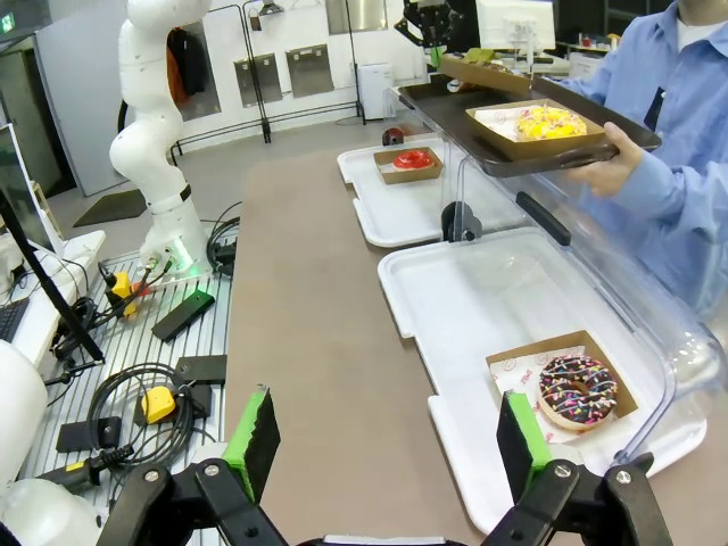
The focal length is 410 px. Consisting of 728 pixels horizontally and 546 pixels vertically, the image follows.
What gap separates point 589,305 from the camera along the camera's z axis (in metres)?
0.535

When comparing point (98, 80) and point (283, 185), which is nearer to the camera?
point (283, 185)

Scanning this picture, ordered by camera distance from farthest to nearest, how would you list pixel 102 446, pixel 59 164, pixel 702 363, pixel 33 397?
1. pixel 59 164
2. pixel 102 446
3. pixel 33 397
4. pixel 702 363

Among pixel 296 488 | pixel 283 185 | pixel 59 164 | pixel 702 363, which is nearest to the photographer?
pixel 702 363

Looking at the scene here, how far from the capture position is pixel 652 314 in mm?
278

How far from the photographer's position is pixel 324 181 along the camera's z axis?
959 mm

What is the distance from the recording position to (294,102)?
4.195m

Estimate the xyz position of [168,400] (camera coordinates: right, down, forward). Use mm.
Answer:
(-334, 201, 630)

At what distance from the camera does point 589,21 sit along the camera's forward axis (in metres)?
3.481

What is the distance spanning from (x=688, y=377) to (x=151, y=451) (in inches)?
28.38

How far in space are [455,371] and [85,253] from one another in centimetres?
108.2

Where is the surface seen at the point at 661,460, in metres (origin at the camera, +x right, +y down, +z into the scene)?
(0.306, 0.183, 0.318)

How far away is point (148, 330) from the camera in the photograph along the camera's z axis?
83.9 centimetres

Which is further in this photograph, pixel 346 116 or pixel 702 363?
pixel 346 116

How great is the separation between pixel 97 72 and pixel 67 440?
4173mm

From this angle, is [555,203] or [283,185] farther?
[283,185]

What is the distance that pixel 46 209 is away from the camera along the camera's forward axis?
254.9 cm

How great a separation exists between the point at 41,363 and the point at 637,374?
1150 mm

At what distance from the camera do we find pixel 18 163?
64.9cm

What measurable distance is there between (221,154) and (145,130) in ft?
11.717

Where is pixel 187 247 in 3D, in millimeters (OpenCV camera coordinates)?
(-438, -88, 951)

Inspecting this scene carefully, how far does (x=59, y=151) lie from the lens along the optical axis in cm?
382.9

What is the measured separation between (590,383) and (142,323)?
89.2 centimetres
